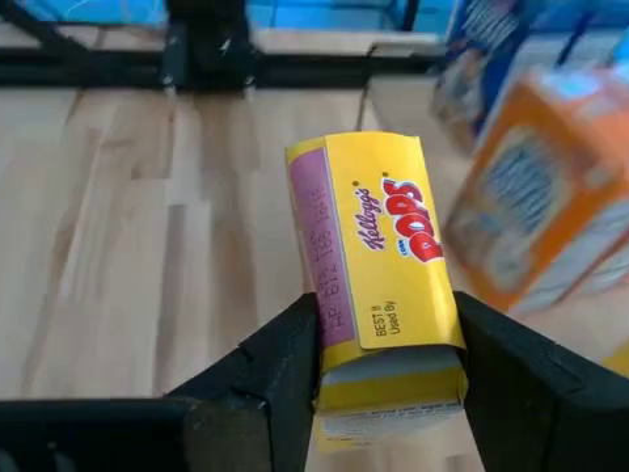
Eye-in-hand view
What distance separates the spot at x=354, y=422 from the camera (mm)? roughly 103 millimetres
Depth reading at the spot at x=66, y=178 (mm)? roughly 493 millimetres
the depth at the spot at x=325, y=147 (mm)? roughly 116 millimetres
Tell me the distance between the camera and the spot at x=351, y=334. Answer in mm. roughly 86 millimetres
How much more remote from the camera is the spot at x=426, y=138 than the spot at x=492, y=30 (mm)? roughly 70 millimetres
